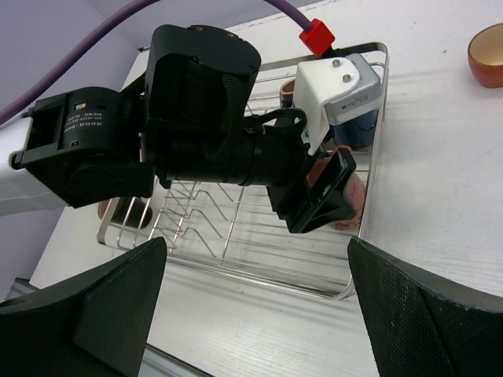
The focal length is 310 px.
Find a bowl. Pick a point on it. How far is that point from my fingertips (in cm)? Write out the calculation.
Where the fingertips would meet: pixel (254, 230), depth ≈ 14.9 cm
Bowl: pixel (486, 45), depth ≈ 36.2 cm
Ahead = object depth - fingertip depth = 36.2 - 14.9 = 21.3 cm
Right of the fingertips ≈ 27.2 cm
Down from the fingertips ≈ -19.4 cm
Distance = √(ahead² + right² + down²) = √(21.3² + 27.2² + (-19.4)²) = 39.6 cm
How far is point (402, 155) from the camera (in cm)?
41.3
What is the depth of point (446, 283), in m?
0.09
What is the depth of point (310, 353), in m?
0.37
